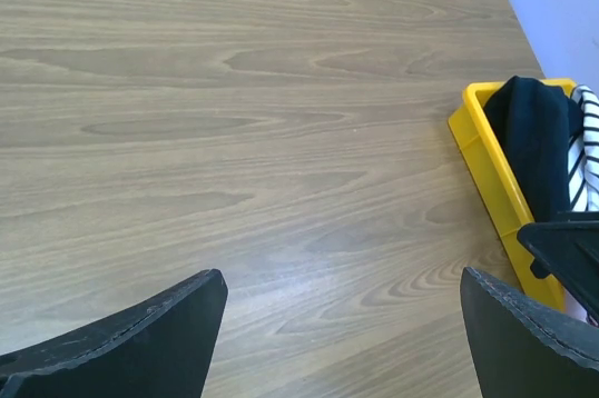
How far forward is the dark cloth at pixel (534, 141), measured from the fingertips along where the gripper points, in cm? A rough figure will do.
about 32 cm
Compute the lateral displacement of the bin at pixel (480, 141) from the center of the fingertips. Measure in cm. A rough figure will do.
right by 16 cm
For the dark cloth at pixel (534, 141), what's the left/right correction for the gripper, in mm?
right by 215 mm
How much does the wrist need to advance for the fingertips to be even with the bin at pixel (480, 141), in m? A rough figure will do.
about 0.34 m
